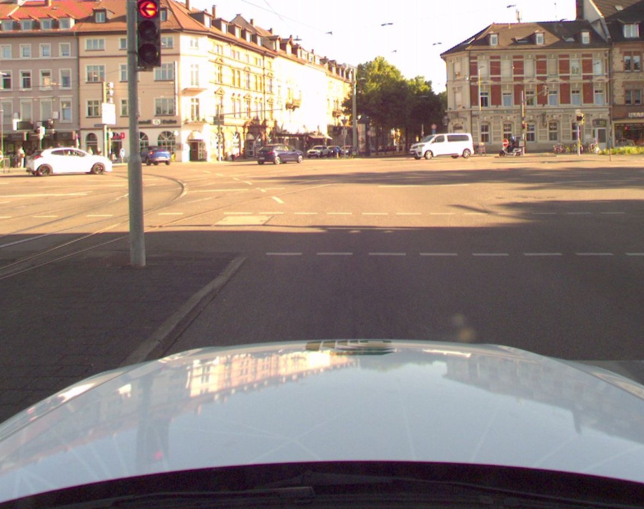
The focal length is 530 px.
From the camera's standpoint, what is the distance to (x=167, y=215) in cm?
1068

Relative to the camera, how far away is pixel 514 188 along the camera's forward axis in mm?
15194

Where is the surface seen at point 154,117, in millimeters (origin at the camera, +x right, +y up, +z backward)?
(-18327, 14771, -56957)

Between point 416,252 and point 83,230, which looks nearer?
point 416,252

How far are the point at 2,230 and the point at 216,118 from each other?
50516 mm

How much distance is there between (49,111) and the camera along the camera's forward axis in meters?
57.4

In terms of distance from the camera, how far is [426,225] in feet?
30.1

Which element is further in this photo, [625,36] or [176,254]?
[625,36]

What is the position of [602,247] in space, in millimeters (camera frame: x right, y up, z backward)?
(3902, 102, -7371)

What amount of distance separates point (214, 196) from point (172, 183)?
20.3 ft

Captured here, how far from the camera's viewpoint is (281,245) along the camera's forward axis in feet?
25.4

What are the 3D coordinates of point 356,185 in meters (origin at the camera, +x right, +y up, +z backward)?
(1.13, 2.17, -16.84)

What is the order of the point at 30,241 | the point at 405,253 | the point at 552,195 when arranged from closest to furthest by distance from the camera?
the point at 405,253
the point at 30,241
the point at 552,195

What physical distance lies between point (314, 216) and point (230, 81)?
56828mm

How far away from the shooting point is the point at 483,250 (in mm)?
7345

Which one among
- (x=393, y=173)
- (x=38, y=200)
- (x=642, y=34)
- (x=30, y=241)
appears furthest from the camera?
(x=642, y=34)

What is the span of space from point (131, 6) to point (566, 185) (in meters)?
13.9

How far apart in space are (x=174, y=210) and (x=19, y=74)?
189ft

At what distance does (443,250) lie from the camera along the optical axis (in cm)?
738

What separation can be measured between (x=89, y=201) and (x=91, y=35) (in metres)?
50.9

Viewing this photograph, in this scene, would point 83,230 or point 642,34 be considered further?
point 642,34

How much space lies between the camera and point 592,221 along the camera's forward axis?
31.3 feet

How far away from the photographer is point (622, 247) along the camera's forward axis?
739 cm
